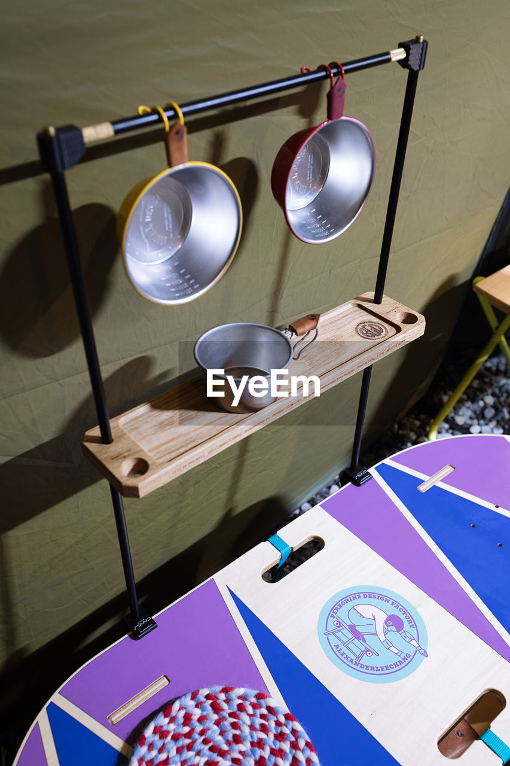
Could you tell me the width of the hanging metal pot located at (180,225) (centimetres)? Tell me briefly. About 12.5 centimetres.
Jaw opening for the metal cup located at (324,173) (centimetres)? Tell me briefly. It's about 11.2 centimetres across.
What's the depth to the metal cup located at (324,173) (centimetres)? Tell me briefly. 97.9 centimetres, roughly.
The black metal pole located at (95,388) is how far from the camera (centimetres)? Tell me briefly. Estimated at 86.5 centimetres.
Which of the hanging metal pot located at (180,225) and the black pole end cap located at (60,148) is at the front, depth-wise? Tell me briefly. Closer: the black pole end cap
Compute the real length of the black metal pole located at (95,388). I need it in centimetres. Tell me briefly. 49.1 centimetres, roughly.
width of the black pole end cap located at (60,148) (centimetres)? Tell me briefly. 3.8 centimetres, roughly.
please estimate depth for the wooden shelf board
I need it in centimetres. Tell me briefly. That's 95.6 centimetres.
